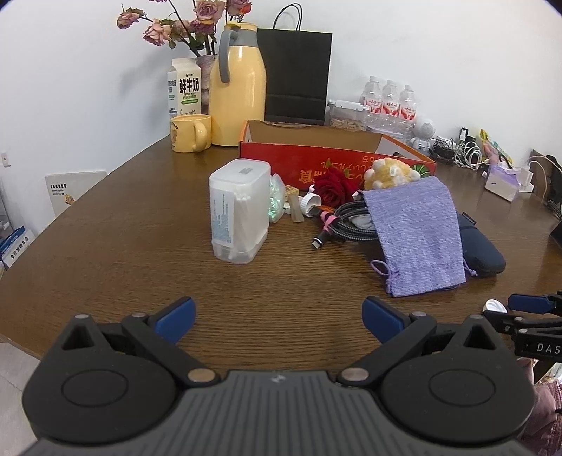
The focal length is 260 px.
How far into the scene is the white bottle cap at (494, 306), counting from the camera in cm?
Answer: 19.2
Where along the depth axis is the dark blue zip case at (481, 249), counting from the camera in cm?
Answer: 24.7
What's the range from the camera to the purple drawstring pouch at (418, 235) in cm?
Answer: 23.9
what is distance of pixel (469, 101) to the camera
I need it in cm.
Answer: 70.7
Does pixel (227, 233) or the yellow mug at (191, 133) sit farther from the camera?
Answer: yellow mug at (191, 133)
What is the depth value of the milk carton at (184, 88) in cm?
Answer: 57.9
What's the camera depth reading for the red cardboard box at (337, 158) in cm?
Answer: 36.4
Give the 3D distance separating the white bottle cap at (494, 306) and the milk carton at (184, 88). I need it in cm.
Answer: 75.9
